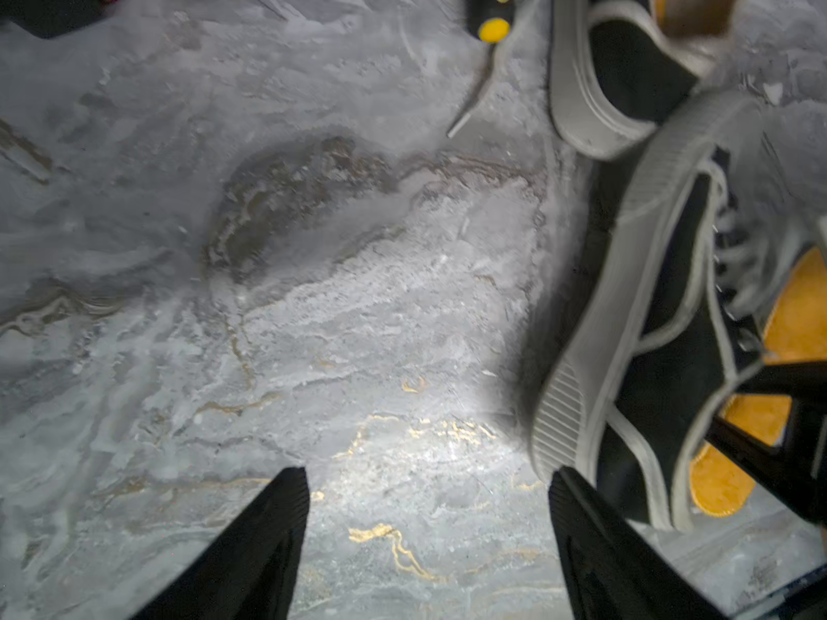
Swinging the camera left or right would put the shoe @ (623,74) farther from the centre of view. Which is it?
(a) right
(b) left
Answer:
b
Would sliding the shoe a little rightward in the image bring it nearer to the orange insole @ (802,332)?
(a) no
(b) yes
Answer:
b
If you slide a card upward over the picture from the bottom, which of the orange insole or the shoe disappears later?
(a) the shoe
(b) the orange insole
Answer:
a
